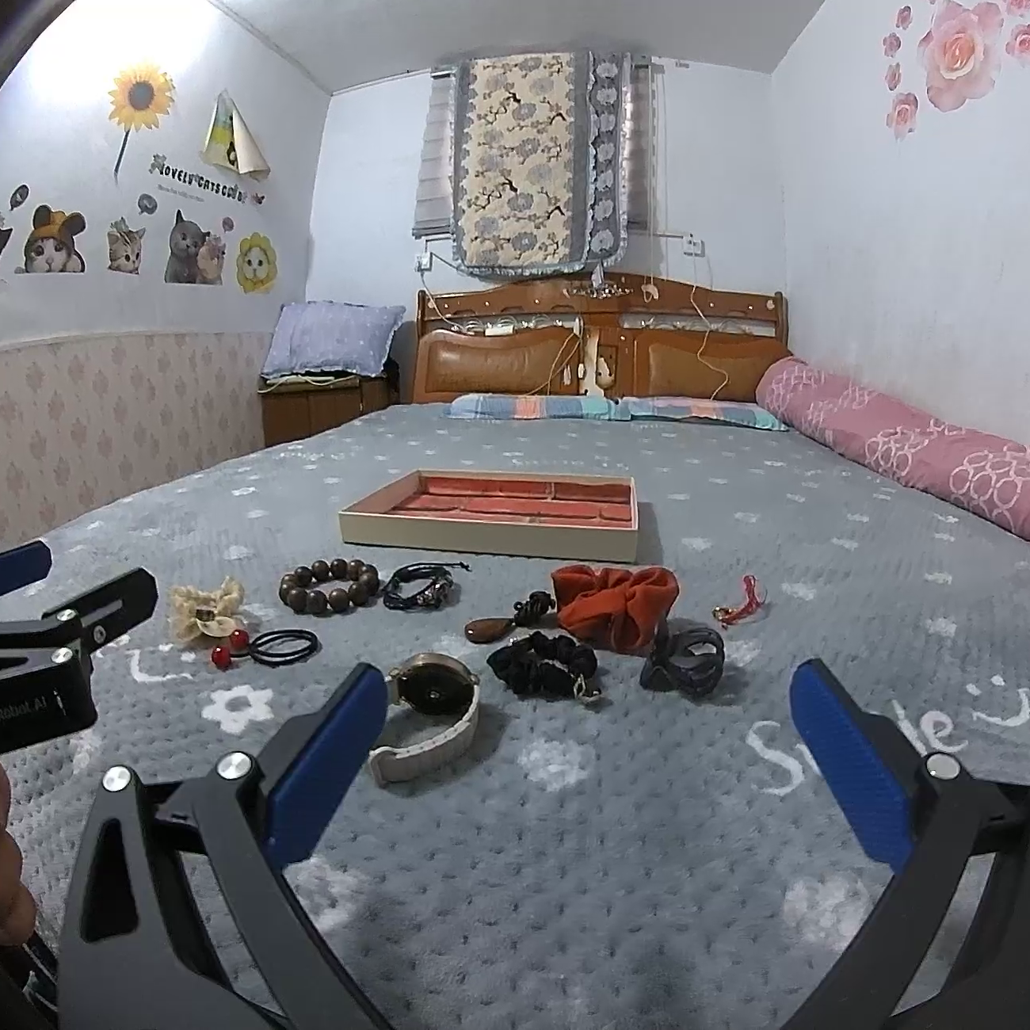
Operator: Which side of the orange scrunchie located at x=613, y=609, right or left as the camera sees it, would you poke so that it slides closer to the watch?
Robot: right
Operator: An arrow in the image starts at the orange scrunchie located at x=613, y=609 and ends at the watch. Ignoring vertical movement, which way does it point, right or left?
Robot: left
